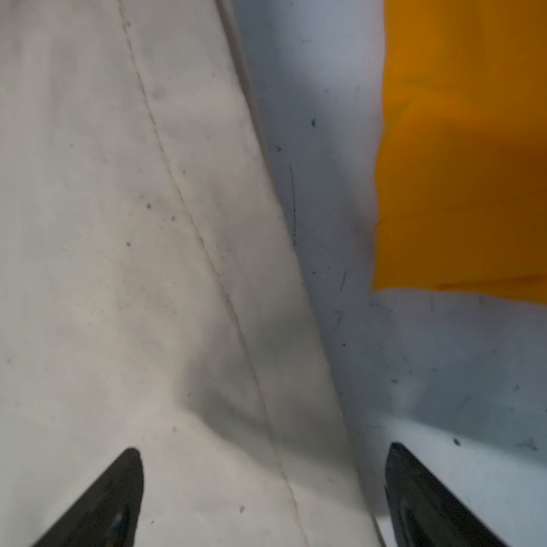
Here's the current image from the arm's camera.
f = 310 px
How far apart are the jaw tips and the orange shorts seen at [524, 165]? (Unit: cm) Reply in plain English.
Estimated at 10.9 cm.
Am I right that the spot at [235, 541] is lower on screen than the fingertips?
Yes.
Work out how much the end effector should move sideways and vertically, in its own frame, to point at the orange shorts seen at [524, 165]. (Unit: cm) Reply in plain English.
It's 7.3 cm to the right and 7.6 cm up in the gripper's frame.
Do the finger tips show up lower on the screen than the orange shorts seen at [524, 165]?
Yes.
